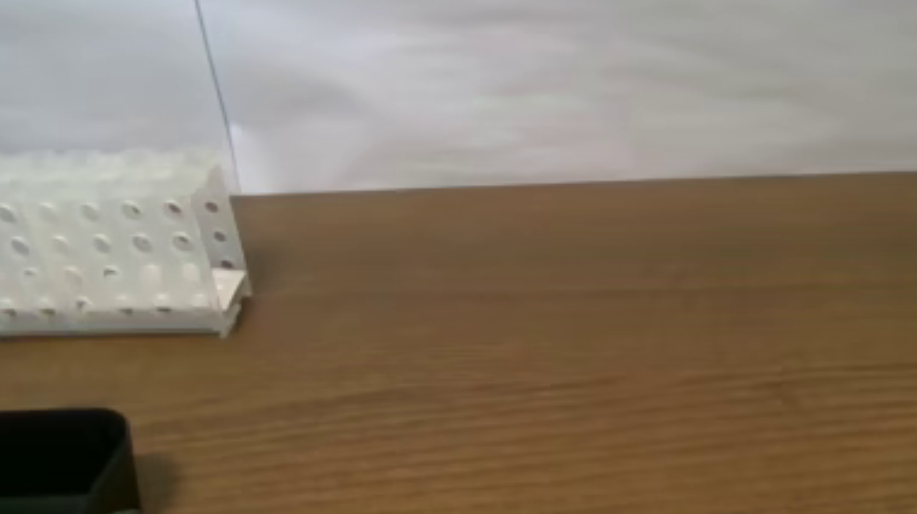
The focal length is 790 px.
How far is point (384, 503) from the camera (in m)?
0.34
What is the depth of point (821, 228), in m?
0.56
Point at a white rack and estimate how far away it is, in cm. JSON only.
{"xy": [63, 242], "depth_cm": 42.8}
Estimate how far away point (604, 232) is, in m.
0.56
